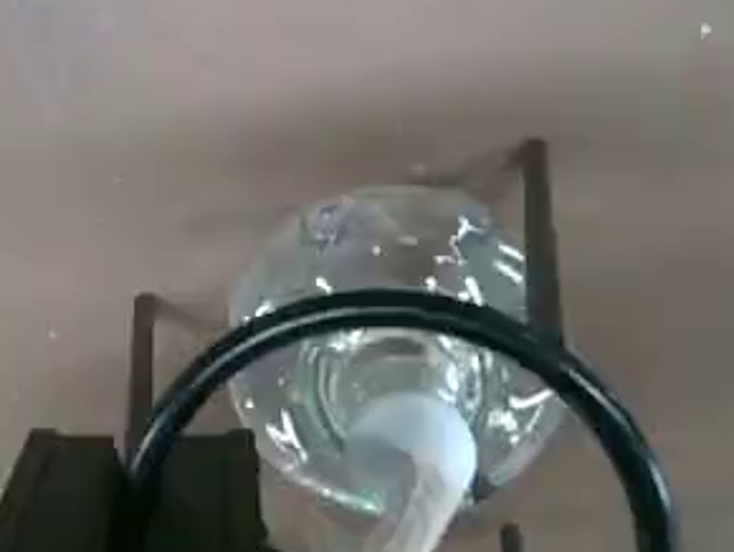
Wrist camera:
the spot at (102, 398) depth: 27.9 centimetres
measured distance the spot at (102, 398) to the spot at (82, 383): 0.7 centimetres
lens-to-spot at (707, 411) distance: 28.1 centimetres
